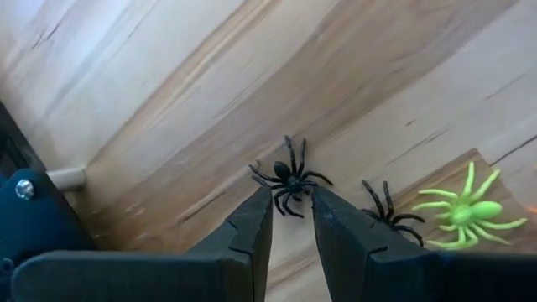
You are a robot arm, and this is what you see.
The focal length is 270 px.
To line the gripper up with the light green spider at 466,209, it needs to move 6.1 centimetres right.
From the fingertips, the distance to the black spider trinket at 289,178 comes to 1.0 centimetres.
